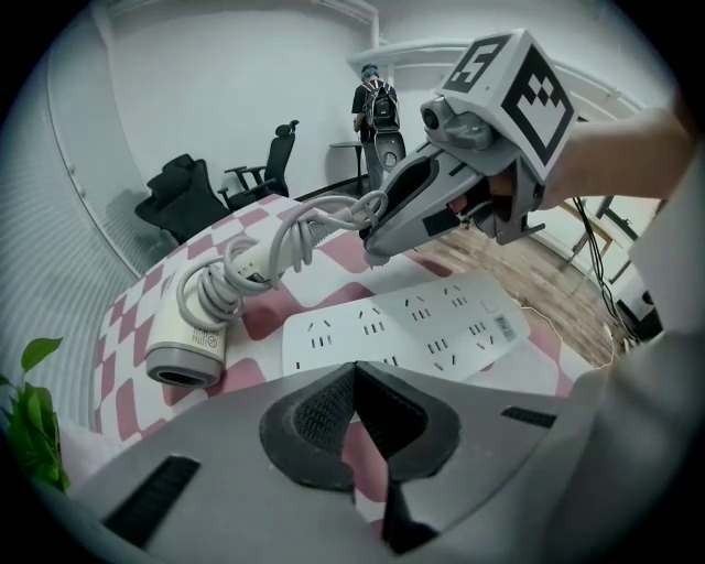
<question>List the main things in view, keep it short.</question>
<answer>hair dryer, power strip, two grippers, office chairs, person, plant</answer>
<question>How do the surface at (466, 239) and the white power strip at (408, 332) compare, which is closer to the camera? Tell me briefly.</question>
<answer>The nearer one is the white power strip at (408, 332).</answer>
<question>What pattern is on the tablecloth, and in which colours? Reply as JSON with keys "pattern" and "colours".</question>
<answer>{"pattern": "checkered", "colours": ["pinkish red", "white"]}</answer>
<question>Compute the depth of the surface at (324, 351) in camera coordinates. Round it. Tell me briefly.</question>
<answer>Approximately 0.12m.</answer>
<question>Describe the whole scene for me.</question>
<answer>A fisheye view over a table in a white-walled room, with a hair dryer and a multi-outlet strip on the tabletop. A second gripper with a marker cube, held by someone's hand, is at the hair dryer's coiled cord. Black office chairs and a person wearing a backpack are in the background.</answer>
